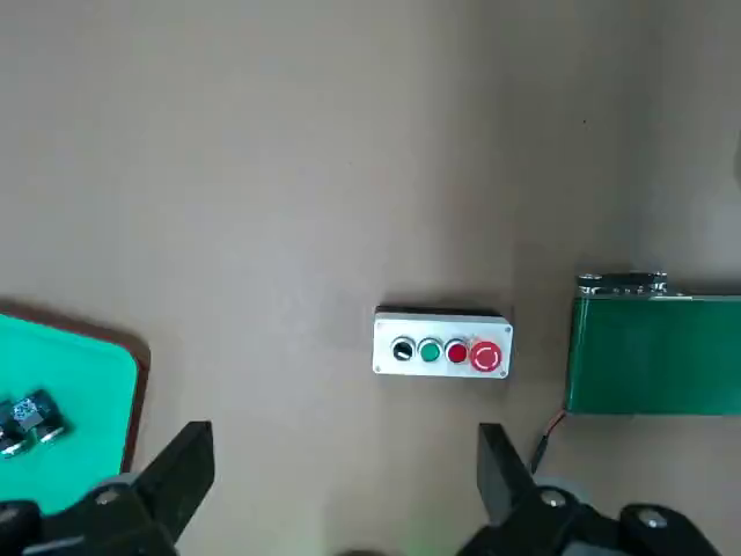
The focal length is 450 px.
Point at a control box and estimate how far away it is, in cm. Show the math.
Position in the image: (418, 342)
Endpoints: (373, 340), (510, 347)
Apparent size = sqrt((510 - 373)^2 + (347 - 340)^2) = 137 px
Actual size ≈ 17.0 cm
Depth = focal length * actual size / apparent size = 450 * 17.0 / 137 = 55.8 cm
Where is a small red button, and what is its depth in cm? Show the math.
Position in the image: (484, 353)
Endpoints: (471, 356), (501, 356)
Apparent size = 501 - 471 = 30 px
Actual size ≈ 3.6 cm
Depth = focal length * actual size / apparent size = 450 * 3.6 / 30 = 54.0 cm
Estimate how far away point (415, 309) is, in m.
0.613
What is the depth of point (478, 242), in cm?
59.4
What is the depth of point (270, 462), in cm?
66.4
